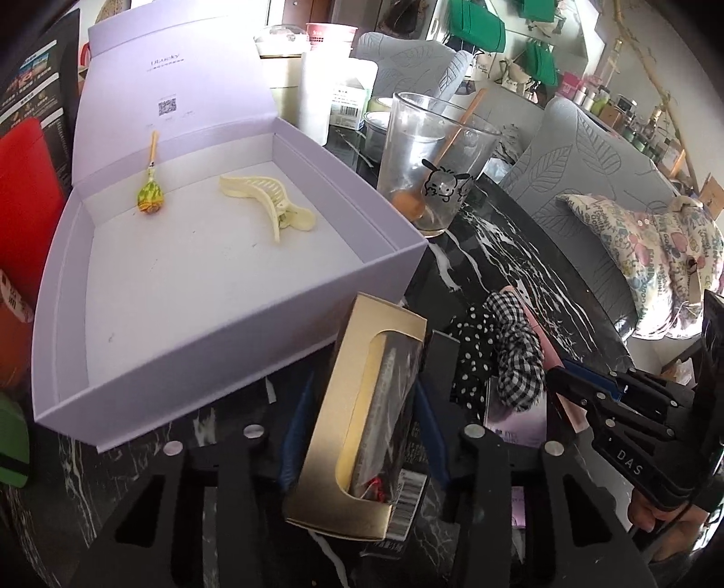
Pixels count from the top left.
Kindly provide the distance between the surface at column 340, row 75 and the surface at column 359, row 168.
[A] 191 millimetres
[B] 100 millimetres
A
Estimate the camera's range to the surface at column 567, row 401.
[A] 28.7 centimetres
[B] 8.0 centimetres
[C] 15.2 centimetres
C
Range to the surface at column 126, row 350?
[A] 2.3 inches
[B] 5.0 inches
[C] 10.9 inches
B
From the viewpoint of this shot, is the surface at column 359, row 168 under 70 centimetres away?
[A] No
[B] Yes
B
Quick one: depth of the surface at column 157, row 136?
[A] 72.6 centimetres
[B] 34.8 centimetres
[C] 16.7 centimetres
C
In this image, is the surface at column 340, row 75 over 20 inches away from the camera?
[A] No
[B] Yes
A
